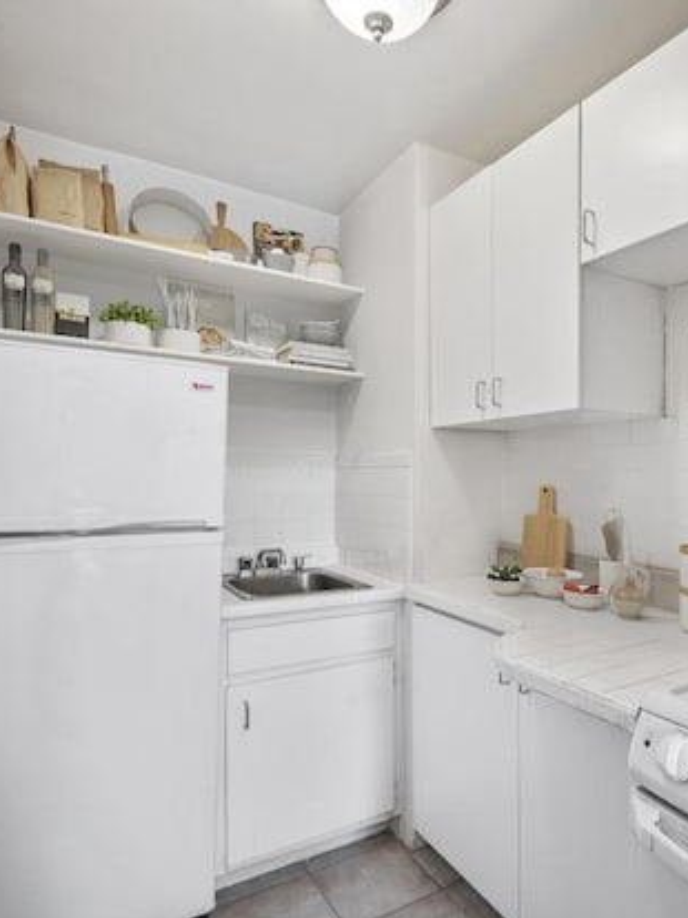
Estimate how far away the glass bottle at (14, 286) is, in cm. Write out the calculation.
Edge pixels: (14, 242), (14, 329)
Actual size ≈ 28.8 cm
Size in the image = 329 − 242 = 87 px
Focal length ≈ 560 px
Depth = focal length × actual size / size in the image = 560 × 28.8 / 87 = 185.4 cm
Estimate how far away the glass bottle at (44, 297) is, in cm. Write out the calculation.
Edge pixels: (42, 248), (42, 333)
Actual size ≈ 28.4 cm
Size in the image = 333 − 248 = 85 px
Depth = focal length × actual size / size in the image = 560 × 28.4 / 85 = 187.1 cm
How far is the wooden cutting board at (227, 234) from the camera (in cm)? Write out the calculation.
Edge pixels: (217, 201), (247, 260)
Actual size ≈ 28.2 cm
Size in the image = √((247 − 217)² + (260 − 201)²) = 66 px
Depth = focal length × actual size / size in the image = 560 × 28.2 / 66 = 239.3 cm
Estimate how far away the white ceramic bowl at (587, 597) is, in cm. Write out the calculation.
Edge pixels: (563, 600), (606, 595)
Actual size ≈ 13.2 cm
Size in the image = √((606 − 563)² + (600 − 595)²) = 43 px
Depth = focal length × actual size / size in the image = 560 × 13.2 / 43 = 171.9 cm
